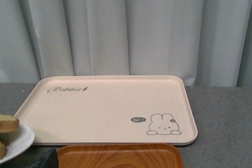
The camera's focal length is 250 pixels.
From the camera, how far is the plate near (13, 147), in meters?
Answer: Close to 0.414 metres.
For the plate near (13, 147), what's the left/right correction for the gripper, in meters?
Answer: About 0.213 metres left.
